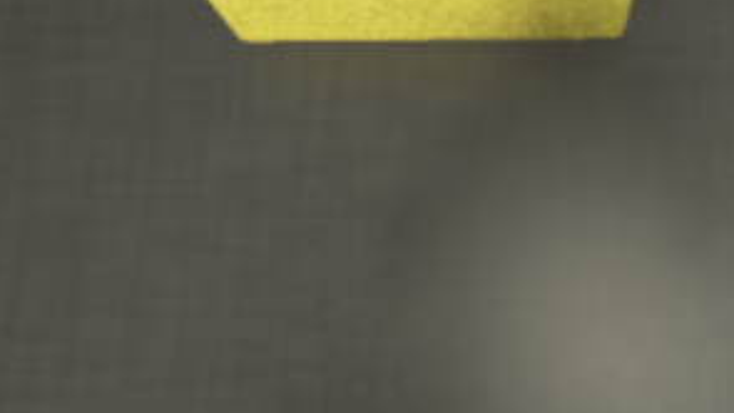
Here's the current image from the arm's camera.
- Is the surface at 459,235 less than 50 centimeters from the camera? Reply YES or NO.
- YES
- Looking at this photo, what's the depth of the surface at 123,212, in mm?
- Roughly 240 millimeters.
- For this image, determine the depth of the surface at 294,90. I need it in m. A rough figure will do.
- Maybe 0.24 meters.
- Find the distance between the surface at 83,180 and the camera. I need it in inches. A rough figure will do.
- Approximately 10 inches.
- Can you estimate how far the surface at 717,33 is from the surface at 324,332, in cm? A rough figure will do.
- About 14 centimeters.
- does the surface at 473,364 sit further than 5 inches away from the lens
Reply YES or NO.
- YES
